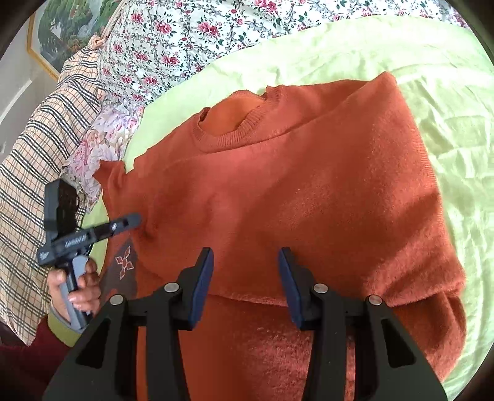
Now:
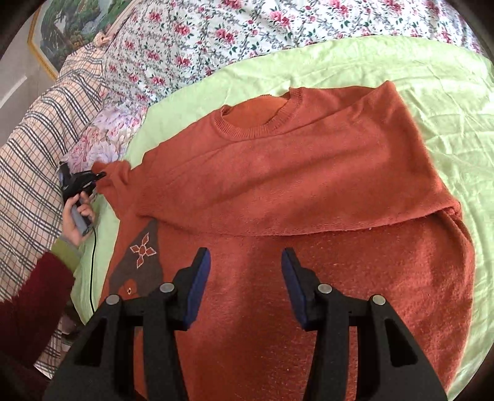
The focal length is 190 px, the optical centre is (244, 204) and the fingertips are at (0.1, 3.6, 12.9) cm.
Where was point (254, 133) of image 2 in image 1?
[224, 141]
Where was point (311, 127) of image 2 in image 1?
[288, 134]
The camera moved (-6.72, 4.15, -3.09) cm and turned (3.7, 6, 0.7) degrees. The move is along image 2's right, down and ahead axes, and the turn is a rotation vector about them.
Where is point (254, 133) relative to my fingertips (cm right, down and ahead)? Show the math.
Match in image 1: (224, 141)
Lens distortion: small
With the camera's turn undone = (224, 141) rotated by (-3.7, -6, -0.7) degrees = (203, 154)
Disparity in x = 203 − 254 = -51 px
Pixels from centre = 203 − 244 = -41 px
Depth = (focal length × move right − pixels from centre × move ahead) ÷ disparity = (190 × (-6.72) − (-41) × (-3.09)) ÷ (-51) = (-1276.8 − 126.69) ÷ (-51) = -1403.49 ÷ (-51) = 27.5 cm
Right of the camera ≈ 1.4 cm
Down from the camera ≈ -10.8 cm
From the fingertips = (right, down, depth) − fingertips = (1.4, -10.8, 27.5) − (0.1, 3.6, 12.9) = (1.3, -14.4, 14.6) cm
Between the fingers? no
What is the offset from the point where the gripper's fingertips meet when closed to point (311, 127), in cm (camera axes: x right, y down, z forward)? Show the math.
Match in image 1: (288, 134)
Lens distortion: too large to triangulate
Estimated depth ≈ 22.4 cm
Right of the camera ≈ 8.8 cm
Down from the camera ≈ -10.0 cm
From the fingertips = (right, down, depth) − fingertips = (8.8, -10.0, 22.4) − (0.1, 3.6, 12.9) = (8.7, -13.6, 9.5) cm
Between the fingers? no
